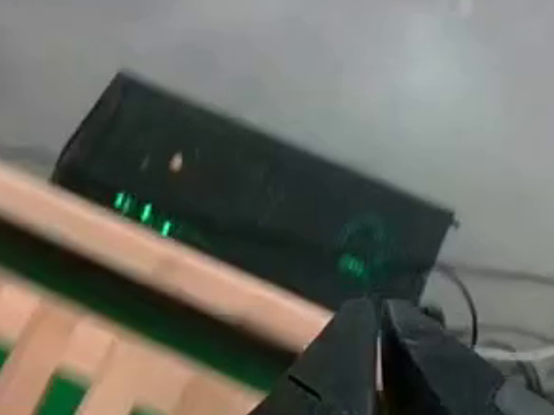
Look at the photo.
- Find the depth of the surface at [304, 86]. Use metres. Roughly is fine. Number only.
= 1.30
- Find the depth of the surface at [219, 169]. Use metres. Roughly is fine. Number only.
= 0.83
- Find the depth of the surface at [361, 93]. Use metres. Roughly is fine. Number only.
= 1.29
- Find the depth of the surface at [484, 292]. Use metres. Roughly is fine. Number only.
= 1.13
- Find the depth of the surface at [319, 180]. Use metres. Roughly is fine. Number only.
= 0.89
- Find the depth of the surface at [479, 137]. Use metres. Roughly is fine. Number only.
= 1.23
